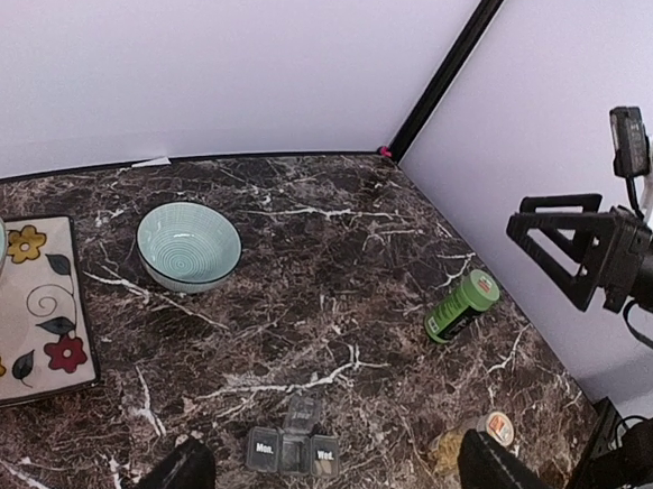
### What are the camera-frame x, y, z coordinates of the bottle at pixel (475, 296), in meters? The axes are x right, y down, z forward.
(0.179, 0.052, 0.447)

